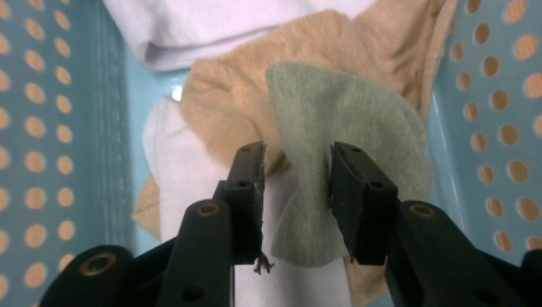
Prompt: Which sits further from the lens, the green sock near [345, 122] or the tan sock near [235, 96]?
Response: tan sock

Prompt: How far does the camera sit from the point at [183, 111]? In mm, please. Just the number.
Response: 137

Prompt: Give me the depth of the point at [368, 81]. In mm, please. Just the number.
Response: 103

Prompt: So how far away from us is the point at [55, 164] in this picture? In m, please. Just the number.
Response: 0.124

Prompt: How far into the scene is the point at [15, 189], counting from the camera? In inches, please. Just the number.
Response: 4.1

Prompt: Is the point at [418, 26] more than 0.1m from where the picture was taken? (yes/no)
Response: yes

